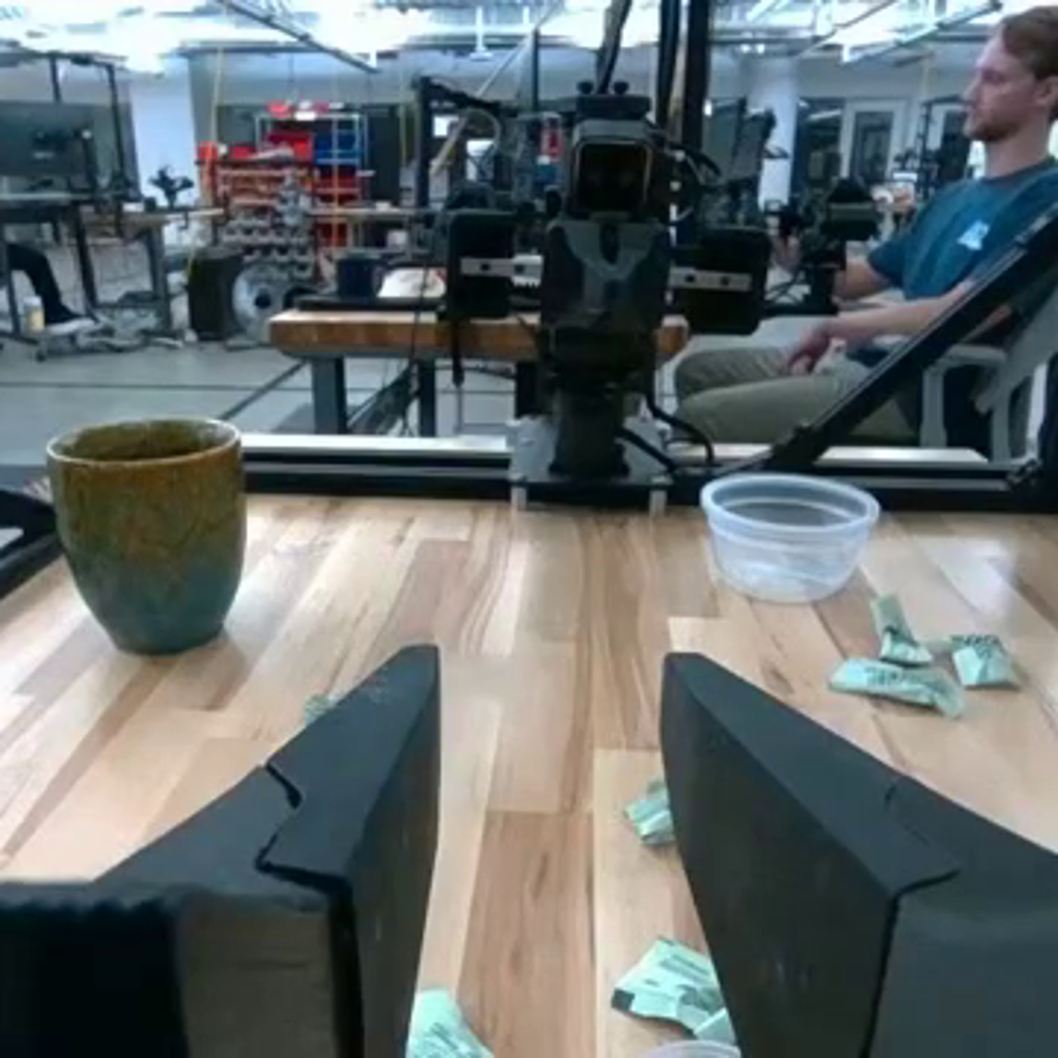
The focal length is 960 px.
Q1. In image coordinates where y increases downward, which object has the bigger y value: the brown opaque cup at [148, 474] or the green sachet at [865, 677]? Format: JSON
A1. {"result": "the green sachet"}

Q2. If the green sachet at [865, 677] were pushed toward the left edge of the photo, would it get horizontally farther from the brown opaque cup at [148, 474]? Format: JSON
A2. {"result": "no"}

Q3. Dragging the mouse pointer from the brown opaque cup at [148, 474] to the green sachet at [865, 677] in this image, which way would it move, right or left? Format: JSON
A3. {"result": "right"}

